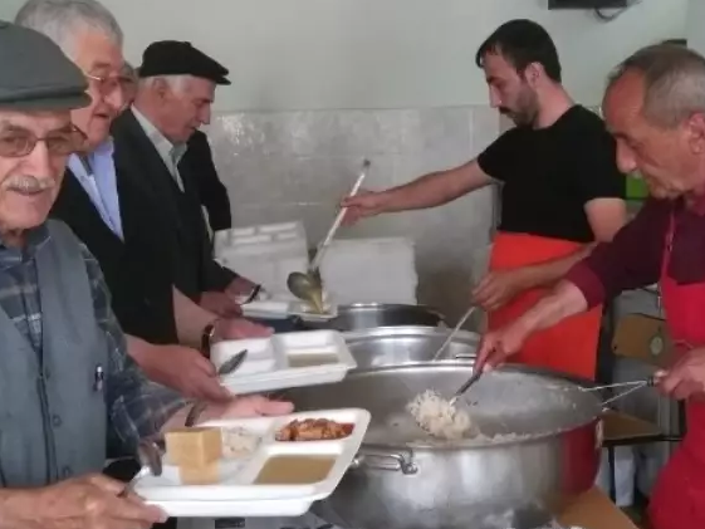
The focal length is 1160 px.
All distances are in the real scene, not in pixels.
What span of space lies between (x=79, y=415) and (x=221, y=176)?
165 inches

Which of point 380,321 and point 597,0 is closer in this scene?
point 380,321

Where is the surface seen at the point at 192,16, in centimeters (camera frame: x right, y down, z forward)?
(-76, -118, 556)

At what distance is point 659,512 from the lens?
2.07 m

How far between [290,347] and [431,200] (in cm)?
169

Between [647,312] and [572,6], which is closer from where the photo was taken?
[647,312]

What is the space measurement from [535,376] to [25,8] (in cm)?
105

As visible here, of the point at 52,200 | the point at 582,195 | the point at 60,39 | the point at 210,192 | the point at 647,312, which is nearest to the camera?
the point at 52,200

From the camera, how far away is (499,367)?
1985 millimetres

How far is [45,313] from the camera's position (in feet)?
4.93

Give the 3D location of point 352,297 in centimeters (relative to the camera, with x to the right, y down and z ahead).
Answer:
(0, 13, 460)

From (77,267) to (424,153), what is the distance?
423 centimetres

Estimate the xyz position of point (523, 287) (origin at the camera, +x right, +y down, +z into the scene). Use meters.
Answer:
(0.44, 0.06, 2.99)

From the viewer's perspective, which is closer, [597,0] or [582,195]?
[582,195]

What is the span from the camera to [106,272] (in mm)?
2141

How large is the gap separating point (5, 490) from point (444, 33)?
4.68 m

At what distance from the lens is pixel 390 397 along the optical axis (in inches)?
80.6

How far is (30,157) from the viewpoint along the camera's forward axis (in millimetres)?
1381

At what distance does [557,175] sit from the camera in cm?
311

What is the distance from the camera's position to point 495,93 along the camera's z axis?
3244 mm

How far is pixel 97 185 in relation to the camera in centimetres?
217

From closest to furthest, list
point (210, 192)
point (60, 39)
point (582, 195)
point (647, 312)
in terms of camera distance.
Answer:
point (60, 39) < point (582, 195) < point (647, 312) < point (210, 192)

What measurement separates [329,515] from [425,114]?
4.22 m
